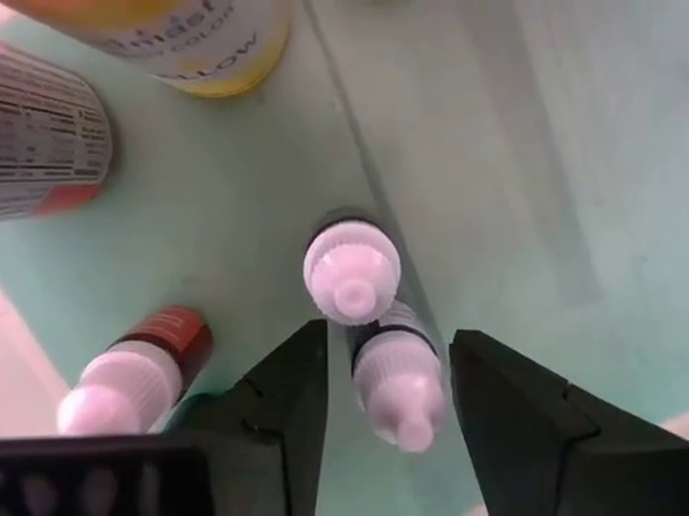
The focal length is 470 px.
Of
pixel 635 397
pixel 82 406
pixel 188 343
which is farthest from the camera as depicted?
pixel 635 397

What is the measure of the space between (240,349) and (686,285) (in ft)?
0.39

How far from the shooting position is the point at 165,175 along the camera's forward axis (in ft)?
0.37

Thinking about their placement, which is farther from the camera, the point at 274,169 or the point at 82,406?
the point at 274,169

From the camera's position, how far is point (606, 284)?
0.12 metres

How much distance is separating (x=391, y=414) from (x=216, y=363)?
0.194ft

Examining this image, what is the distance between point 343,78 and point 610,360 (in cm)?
10.2

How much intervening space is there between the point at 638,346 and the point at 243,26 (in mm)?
123

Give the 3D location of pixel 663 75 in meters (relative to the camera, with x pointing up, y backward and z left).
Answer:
(0.044, -0.110, -0.077)

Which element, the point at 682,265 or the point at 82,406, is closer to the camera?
the point at 82,406

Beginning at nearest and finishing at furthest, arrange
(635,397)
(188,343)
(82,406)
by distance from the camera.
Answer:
(82,406), (188,343), (635,397)

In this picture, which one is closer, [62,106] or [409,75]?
[62,106]

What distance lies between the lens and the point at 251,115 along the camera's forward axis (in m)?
0.11

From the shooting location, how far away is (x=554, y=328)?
4.79 inches

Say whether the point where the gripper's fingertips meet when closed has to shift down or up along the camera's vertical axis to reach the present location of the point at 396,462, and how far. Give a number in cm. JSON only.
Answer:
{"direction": "down", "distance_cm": 3.7}

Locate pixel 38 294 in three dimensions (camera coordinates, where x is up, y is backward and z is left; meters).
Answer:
(-0.009, -0.117, 0.077)

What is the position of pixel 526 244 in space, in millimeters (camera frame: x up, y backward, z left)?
(3, -117, -46)

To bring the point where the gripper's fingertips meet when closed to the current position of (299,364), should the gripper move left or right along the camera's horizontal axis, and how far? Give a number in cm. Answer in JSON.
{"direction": "left", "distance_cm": 2.0}

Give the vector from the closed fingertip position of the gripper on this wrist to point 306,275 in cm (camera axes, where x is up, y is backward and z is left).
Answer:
(1.7, 2.8, 1.9)

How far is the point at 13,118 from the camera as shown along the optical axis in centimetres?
7.4

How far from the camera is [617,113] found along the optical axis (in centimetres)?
11.2

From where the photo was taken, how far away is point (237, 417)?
0.06 metres

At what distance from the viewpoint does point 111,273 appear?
0.12 m

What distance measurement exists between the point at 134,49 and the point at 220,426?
0.168 feet

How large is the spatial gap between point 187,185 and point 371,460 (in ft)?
0.29

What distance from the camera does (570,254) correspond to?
0.12 metres

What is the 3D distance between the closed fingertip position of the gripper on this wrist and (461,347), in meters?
0.02
